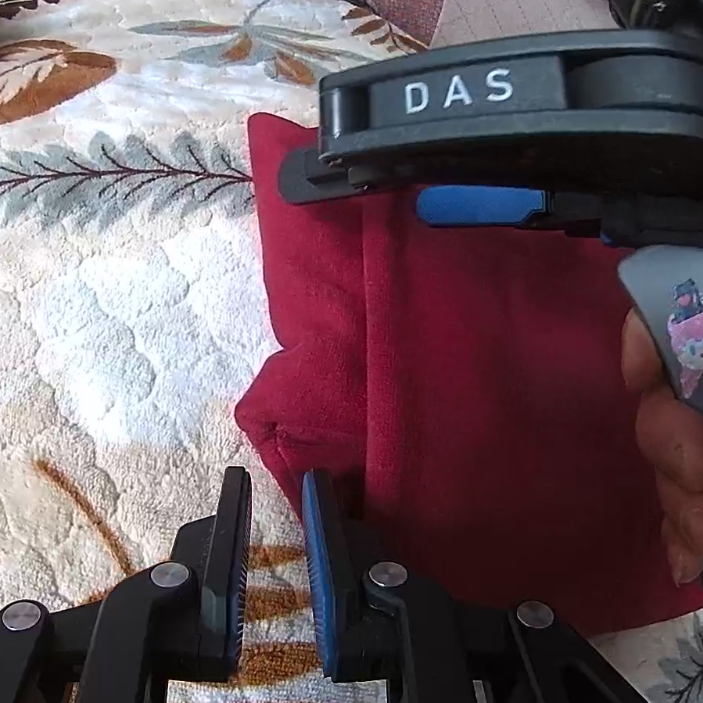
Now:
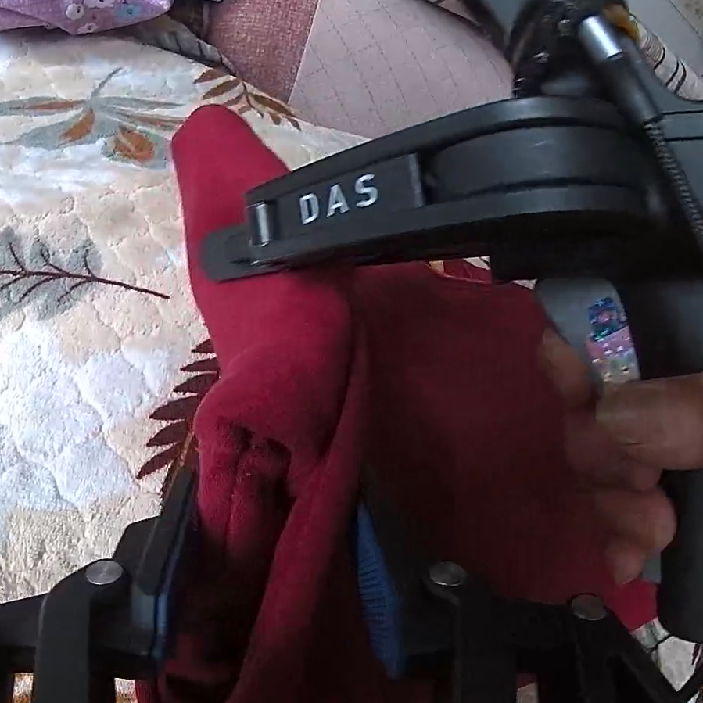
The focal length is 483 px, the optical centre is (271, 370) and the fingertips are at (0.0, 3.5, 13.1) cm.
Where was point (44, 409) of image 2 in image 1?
[239, 302]
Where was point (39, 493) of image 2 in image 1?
[237, 383]
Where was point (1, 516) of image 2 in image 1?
[196, 404]
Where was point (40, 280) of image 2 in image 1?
[224, 182]
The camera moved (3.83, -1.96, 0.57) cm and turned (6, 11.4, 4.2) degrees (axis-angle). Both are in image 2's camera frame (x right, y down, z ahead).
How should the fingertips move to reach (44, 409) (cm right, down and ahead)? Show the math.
Match in image 1: (239, 302)
Lens distortion: too large to triangulate
Depth ≈ 16.9 cm
Right of the camera ≈ -8.7 cm
Down from the camera ≈ 1.5 cm
From the fingertips = (right, down, depth) - fingertips = (-8.7, 1.5, 16.9) - (0.0, 3.5, 13.1) = (-8.7, -2.0, 3.8) cm
Between the fingers? no
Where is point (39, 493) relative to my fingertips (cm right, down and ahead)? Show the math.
Match in image 1: (237, 383)
Lens distortion: too large to triangulate
Depth ≈ 15.0 cm
Right of the camera ≈ -8.1 cm
Down from the camera ≈ 4.2 cm
From the fingertips = (right, down, depth) - fingertips = (-8.1, 4.2, 15.0) - (0.0, 3.5, 13.1) = (-8.1, 0.7, 1.9) cm
Between the fingers? no
